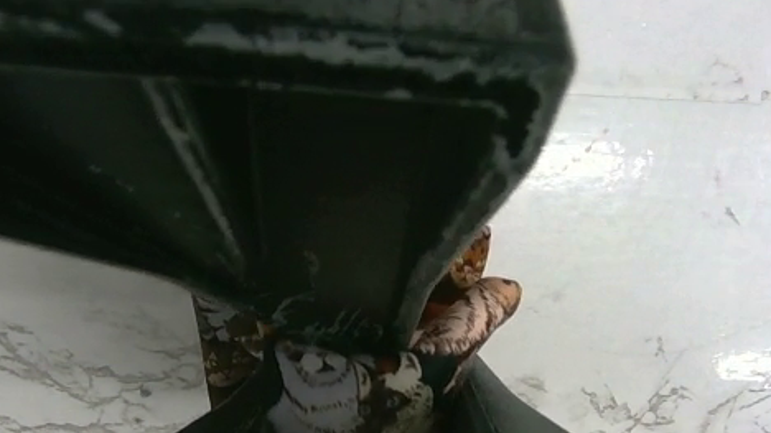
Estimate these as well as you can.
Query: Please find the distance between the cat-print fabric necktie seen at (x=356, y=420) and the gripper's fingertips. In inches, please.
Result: 1.4
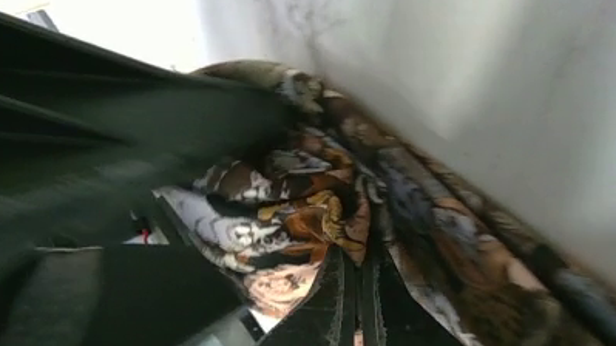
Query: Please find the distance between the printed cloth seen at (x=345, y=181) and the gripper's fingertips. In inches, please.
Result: 1.0
